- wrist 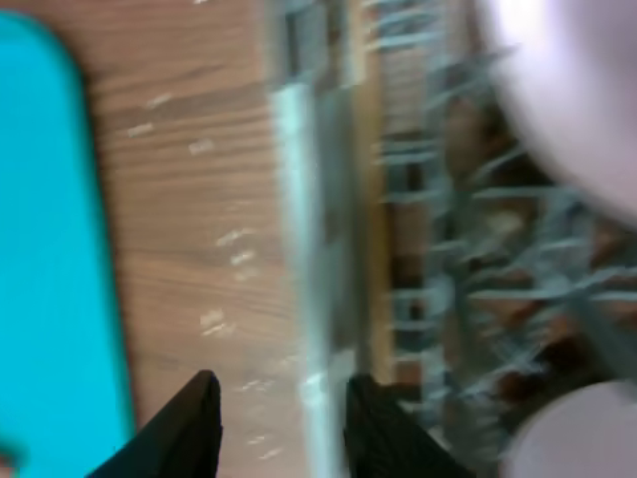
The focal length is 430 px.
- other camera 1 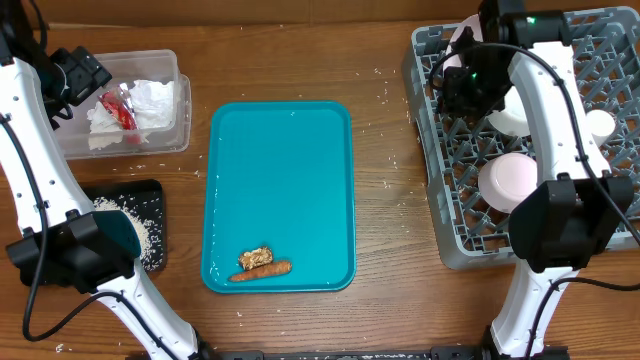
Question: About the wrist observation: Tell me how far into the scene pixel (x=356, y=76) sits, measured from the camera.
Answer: 7.9in

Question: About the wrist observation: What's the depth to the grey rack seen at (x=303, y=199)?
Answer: 5.4in

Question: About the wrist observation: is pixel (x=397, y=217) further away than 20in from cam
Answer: nope

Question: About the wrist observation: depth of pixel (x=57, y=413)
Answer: 13.5in

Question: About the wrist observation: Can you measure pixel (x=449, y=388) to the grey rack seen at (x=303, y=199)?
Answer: 6.5in

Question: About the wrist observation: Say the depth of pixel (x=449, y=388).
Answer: 9.8in

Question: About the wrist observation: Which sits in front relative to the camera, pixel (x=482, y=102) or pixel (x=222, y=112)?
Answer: pixel (x=482, y=102)

